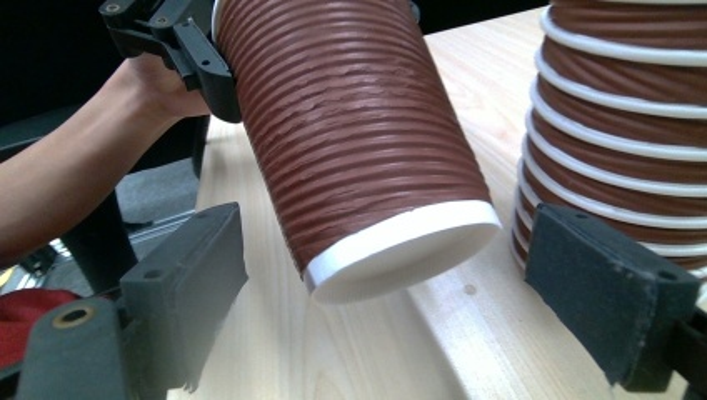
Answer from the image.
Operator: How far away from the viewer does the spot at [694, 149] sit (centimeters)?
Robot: Estimated at 10.6 centimeters.
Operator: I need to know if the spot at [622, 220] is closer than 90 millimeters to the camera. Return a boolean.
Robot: False
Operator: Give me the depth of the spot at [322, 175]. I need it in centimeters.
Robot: Roughly 9.8 centimeters.
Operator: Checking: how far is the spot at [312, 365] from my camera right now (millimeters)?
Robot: 164 millimeters from the camera.
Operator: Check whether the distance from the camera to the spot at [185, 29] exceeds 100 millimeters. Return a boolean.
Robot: True
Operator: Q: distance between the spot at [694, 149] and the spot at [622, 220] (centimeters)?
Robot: roughly 3.2 centimeters
